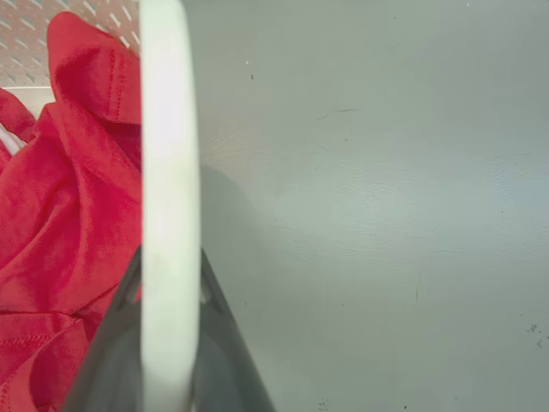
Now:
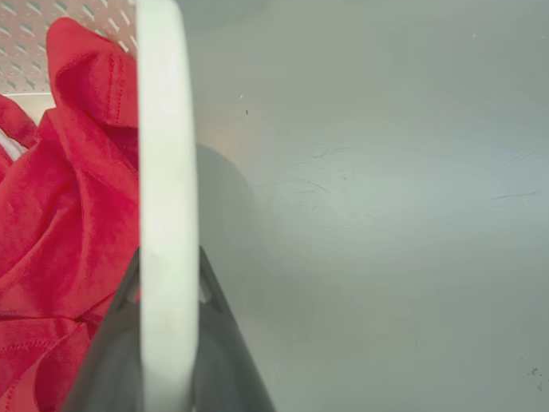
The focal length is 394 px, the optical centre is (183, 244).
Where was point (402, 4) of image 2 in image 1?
out of view
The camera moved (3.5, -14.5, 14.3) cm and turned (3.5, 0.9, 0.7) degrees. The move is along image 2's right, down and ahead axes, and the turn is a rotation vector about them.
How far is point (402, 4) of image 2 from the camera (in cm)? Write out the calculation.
In image 1: out of view, so can't triangulate
Estimated depth ≈ 21.0 cm
